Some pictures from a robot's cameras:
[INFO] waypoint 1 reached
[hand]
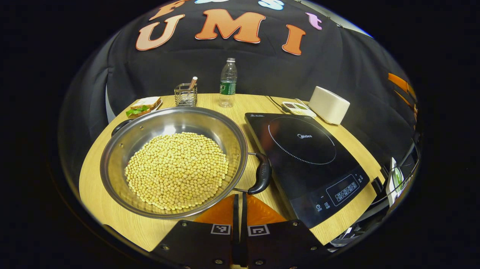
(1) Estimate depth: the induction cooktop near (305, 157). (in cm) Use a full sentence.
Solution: The camera sees the induction cooktop near (305, 157) at a depth of 22.0 cm.
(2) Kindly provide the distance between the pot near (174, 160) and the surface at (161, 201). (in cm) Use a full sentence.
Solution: The estimated distance from the surface at (161, 201) to the pot near (174, 160) is 10.4 cm.
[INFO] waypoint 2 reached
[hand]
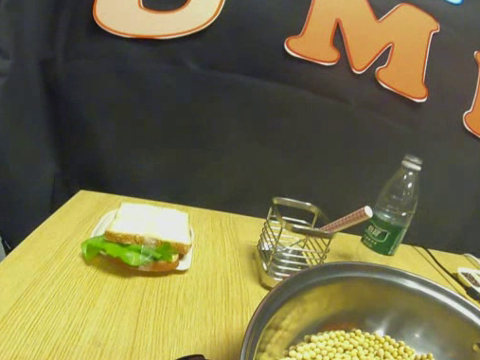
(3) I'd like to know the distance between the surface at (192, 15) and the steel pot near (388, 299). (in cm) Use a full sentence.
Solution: The Euclidean distance from the surface at (192, 15) to the steel pot near (388, 299) measures 63.6 cm.
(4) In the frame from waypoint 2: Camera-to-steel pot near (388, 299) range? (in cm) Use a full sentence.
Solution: The steel pot near (388, 299) has a depth from the camera of 23.7 cm.
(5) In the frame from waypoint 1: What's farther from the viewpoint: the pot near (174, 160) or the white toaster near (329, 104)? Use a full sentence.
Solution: For the pot near (174, 160) versus the white toaster near (329, 104), the deeper object is the white toaster.
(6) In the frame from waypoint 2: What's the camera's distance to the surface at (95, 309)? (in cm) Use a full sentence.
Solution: The distance from the camera to the surface at (95, 309) is 23.7 cm.
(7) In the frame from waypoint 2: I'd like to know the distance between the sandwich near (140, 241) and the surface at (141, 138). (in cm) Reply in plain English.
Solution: Straight-line distance, the sandwich near (140, 241) to the surface at (141, 138): 36.4 cm.
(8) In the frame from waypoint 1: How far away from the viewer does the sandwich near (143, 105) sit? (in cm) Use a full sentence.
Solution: Measured from the camera, the sandwich near (143, 105) is 33.7 cm away.
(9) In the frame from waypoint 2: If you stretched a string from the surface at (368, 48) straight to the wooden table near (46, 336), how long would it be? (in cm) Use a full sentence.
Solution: The distance of the surface at (368, 48) from the wooden table near (46, 336) is about 75.8 cm.
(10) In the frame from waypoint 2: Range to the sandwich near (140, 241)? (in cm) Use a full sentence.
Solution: The sandwich near (140, 241) appears at a camera distance of 31.6 cm.
